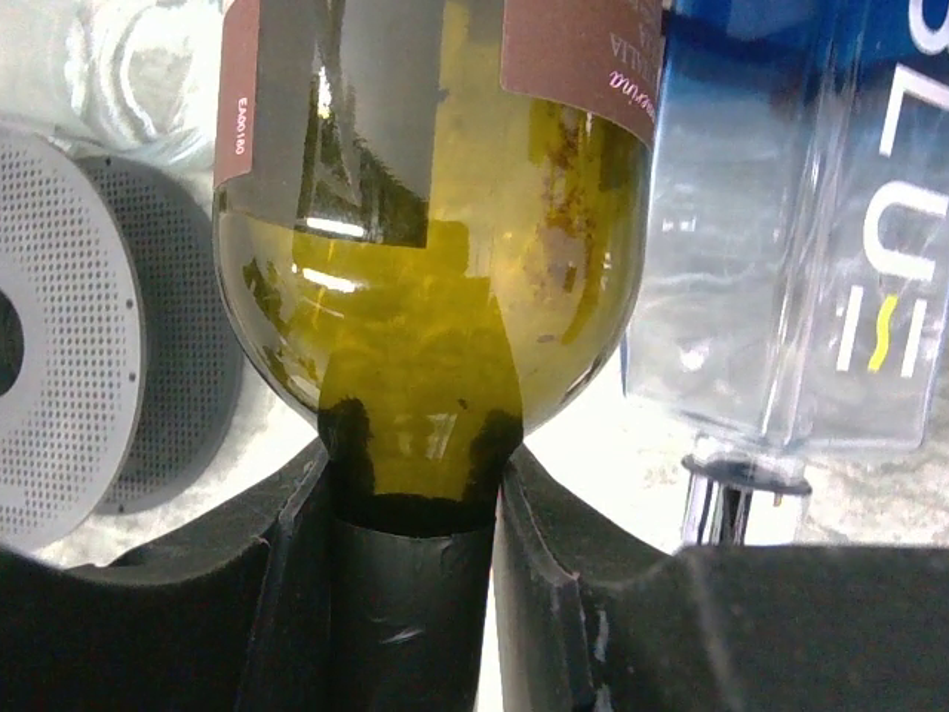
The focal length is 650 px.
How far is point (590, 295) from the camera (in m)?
0.096
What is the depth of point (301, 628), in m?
0.093
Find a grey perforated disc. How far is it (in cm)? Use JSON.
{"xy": [165, 223], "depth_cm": 32.9}
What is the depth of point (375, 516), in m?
0.108
